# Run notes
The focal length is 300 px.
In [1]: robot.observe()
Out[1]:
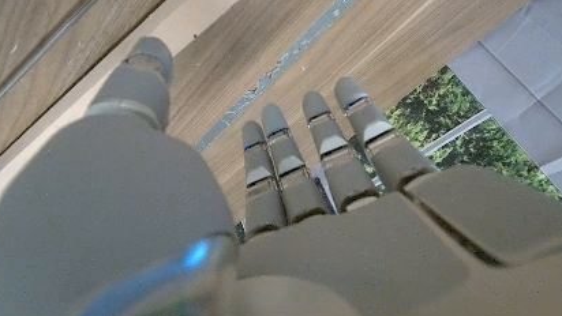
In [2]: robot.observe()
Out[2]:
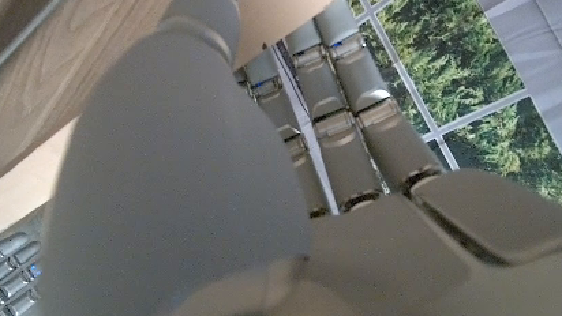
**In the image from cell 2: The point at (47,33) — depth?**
~20.5cm.

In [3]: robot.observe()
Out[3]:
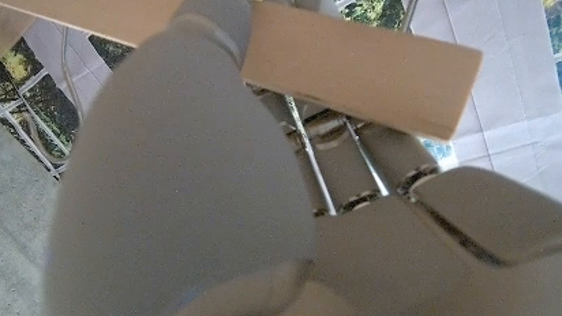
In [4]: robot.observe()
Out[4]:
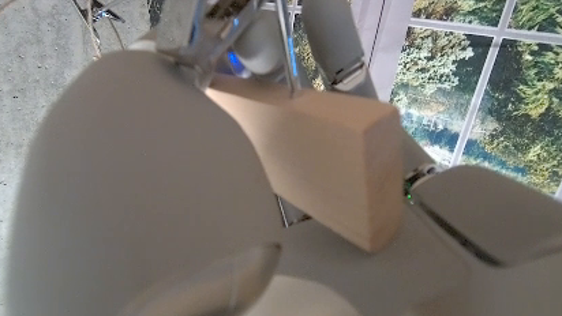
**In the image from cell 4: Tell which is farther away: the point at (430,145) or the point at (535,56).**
The point at (430,145).

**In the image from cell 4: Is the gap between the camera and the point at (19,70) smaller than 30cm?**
No.

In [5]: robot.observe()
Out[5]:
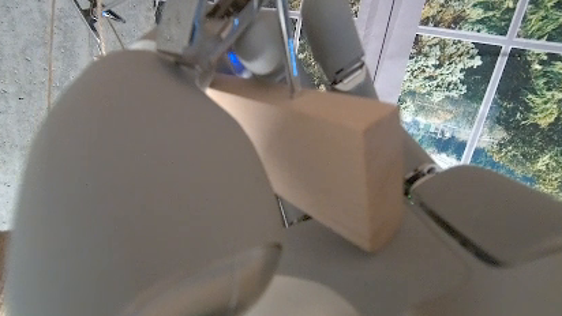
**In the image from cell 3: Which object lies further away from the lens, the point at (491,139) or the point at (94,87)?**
The point at (94,87).

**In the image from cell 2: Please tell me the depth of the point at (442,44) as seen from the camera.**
~44.5cm.

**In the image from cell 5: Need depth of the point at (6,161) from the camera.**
~74.9cm.

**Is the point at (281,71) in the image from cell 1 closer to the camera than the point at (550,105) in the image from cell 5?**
Yes.

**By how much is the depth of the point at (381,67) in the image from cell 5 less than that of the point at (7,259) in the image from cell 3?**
24.6cm.

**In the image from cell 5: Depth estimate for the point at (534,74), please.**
~41.7cm.

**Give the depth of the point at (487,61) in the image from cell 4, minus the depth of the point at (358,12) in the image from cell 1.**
14.8cm.

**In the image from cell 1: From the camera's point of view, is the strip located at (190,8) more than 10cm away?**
Yes.

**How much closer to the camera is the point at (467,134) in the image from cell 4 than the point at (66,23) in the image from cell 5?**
29.2cm.

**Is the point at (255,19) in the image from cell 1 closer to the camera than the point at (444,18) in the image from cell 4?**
Yes.

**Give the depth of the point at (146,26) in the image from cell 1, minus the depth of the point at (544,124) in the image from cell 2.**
-23.9cm.

